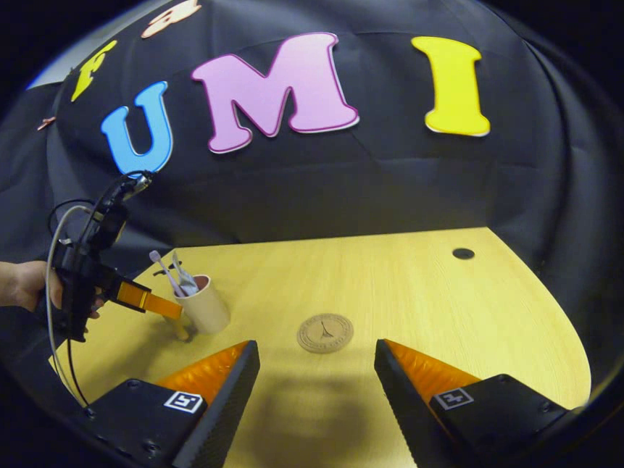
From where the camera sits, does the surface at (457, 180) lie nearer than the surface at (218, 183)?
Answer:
Yes
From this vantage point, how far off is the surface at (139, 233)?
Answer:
Approximately 73.3 cm
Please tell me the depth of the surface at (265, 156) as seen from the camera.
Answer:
Approximately 50.8 cm
